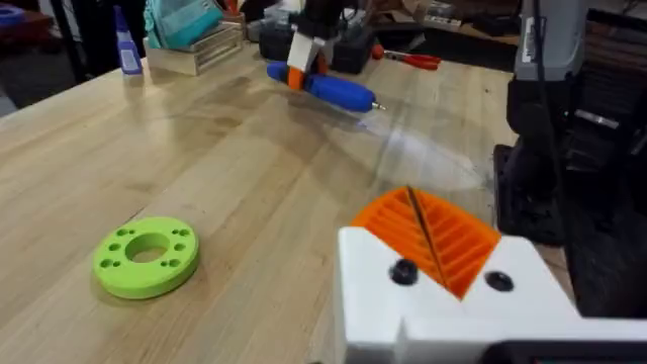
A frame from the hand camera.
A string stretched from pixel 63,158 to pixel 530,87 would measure 569 millimeters.
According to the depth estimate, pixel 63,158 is 474 millimeters from the camera.
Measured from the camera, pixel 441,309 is 99 millimeters away.
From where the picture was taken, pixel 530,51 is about 393 millimeters away.
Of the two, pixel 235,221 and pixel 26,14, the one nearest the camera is pixel 235,221.
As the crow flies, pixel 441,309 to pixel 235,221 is 331 millimeters.
